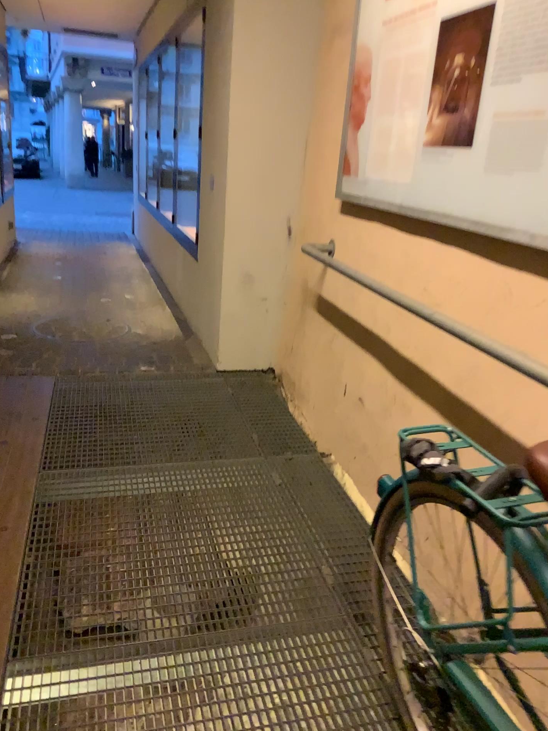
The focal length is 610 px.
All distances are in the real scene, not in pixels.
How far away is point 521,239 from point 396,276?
0.76 meters

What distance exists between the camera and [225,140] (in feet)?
10.8

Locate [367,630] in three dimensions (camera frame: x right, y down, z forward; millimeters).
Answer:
(259, 732, 1709)

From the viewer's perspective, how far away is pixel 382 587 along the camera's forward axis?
4.97 feet

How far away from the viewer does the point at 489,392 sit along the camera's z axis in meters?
1.78

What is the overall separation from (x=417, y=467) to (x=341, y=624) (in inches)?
30.5

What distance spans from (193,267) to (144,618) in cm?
283

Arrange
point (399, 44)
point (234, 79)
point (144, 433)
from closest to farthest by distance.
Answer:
point (399, 44) → point (144, 433) → point (234, 79)

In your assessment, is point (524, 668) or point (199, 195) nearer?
point (524, 668)

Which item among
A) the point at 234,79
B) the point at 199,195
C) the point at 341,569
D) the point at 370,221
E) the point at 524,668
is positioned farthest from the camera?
the point at 199,195

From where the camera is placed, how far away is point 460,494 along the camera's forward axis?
1135 mm

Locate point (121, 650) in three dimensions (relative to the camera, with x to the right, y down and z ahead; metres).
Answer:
(-0.41, 0.76, 1.66)

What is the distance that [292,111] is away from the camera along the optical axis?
3.38m

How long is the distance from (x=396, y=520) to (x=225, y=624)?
0.69 m

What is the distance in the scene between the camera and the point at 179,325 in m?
4.47

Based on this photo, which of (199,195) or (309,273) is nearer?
(309,273)

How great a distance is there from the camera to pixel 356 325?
2699 mm

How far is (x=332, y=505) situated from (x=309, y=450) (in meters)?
0.50

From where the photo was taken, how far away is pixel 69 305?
15.3 ft

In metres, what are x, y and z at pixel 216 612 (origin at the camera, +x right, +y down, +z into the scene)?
(-0.17, 0.73, 1.82)

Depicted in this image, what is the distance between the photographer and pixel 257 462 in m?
2.70

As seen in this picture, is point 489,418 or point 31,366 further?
point 31,366

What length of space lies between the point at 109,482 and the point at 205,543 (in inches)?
21.6
